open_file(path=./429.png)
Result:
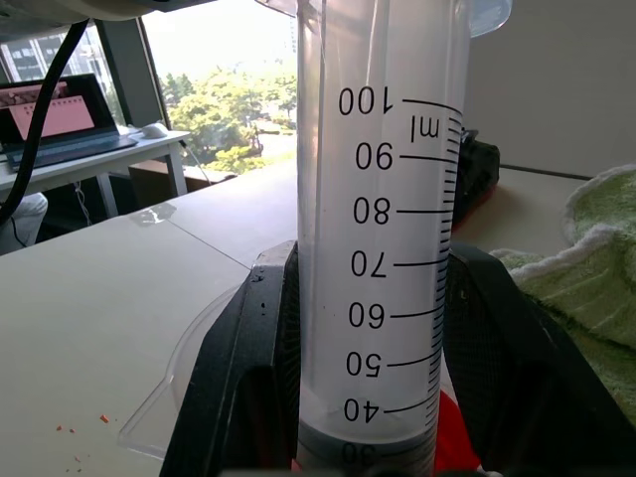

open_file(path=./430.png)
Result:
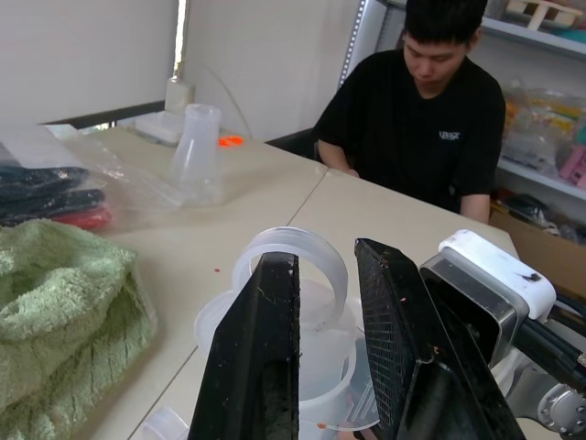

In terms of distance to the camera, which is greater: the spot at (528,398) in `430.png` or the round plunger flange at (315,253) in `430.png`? spot at (528,398) in `430.png`
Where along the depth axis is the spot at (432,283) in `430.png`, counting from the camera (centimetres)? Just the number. 14.3
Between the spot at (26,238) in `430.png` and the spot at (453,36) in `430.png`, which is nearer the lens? spot at (26,238) in `430.png`
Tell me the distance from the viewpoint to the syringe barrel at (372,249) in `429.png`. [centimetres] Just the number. 7.1
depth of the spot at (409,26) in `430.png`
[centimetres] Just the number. 82.1
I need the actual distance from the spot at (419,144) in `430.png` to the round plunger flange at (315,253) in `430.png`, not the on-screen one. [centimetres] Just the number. 99.9
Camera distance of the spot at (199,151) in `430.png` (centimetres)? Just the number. 50.1
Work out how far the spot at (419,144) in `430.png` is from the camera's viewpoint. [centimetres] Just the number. 101.3
